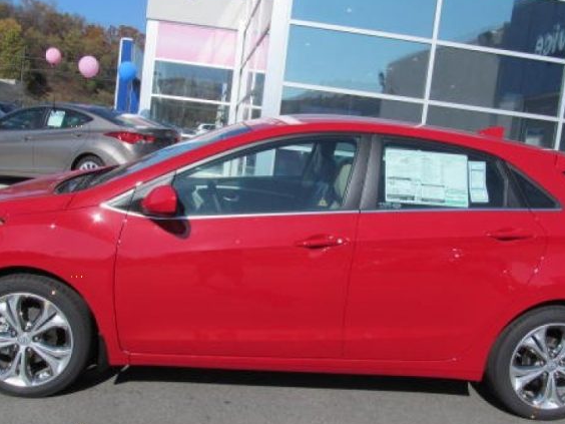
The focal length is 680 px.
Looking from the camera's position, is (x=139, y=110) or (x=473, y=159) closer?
(x=473, y=159)

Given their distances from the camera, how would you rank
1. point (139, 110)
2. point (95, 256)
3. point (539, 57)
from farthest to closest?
point (139, 110), point (539, 57), point (95, 256)

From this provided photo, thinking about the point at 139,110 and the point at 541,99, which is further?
the point at 139,110

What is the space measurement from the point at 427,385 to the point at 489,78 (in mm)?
7565

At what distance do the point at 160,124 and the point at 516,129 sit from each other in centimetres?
592

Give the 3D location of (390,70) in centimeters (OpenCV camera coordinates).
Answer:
(166, -218, 1052)

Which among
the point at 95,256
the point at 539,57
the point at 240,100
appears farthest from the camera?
the point at 240,100

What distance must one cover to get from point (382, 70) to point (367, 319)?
7484 mm

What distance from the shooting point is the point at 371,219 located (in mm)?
3633

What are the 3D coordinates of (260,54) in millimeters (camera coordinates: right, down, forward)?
(-395, -2871, 12422)

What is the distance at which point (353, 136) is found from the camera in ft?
12.5

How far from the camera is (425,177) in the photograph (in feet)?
12.5

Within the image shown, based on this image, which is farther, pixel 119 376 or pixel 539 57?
pixel 539 57

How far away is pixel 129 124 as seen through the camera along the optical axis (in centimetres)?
1093

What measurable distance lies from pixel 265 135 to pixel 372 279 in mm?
974

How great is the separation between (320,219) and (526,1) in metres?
8.61

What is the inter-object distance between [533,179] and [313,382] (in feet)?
5.78

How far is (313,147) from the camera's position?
3.89 m

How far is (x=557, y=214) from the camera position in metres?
3.82

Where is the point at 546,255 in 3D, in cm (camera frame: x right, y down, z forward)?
(145, 24, 374)

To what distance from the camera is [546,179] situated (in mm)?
3893

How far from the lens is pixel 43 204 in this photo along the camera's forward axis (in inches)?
141

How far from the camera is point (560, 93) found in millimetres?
10934
